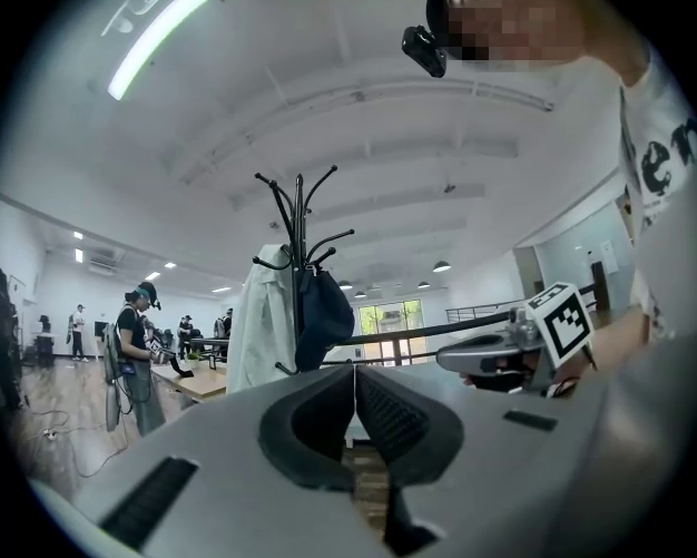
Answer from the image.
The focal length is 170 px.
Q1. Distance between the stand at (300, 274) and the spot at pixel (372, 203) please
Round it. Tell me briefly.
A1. Going straight from the stand at (300, 274) to the spot at pixel (372, 203) covers 3.5 m.

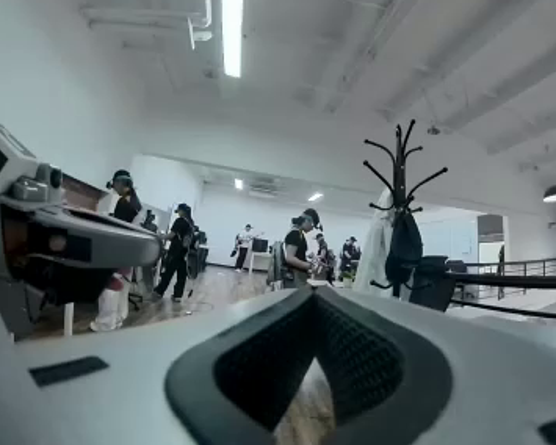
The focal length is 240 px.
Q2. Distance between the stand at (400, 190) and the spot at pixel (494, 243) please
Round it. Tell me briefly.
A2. Going straight from the stand at (400, 190) to the spot at pixel (494, 243) covers 5.9 m.

